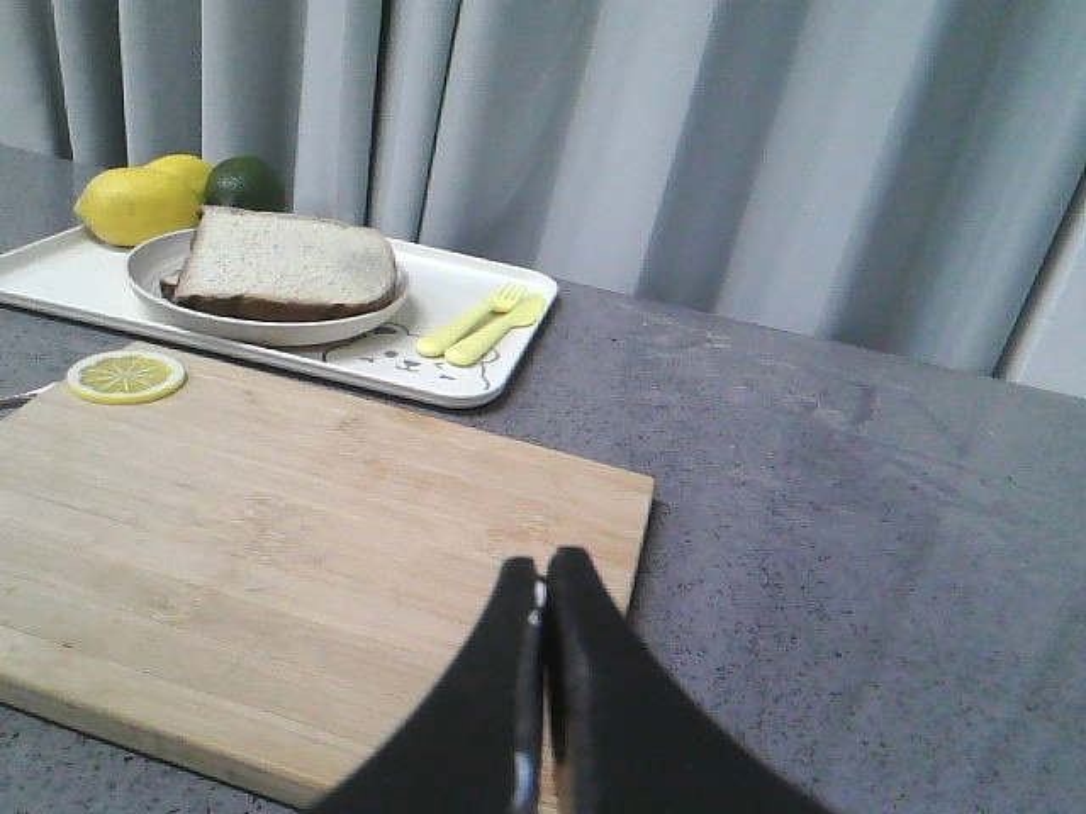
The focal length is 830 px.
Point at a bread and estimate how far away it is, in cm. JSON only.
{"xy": [268, 267], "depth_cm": 56.8}
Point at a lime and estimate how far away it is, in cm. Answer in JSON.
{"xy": [243, 182], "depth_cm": 71.1}
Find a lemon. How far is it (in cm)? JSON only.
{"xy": [114, 377], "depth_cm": 46.5}
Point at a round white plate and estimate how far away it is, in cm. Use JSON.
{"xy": [156, 258], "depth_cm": 62.2}
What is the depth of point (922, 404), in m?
0.662
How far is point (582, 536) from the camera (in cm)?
40.9
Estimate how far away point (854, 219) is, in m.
0.730
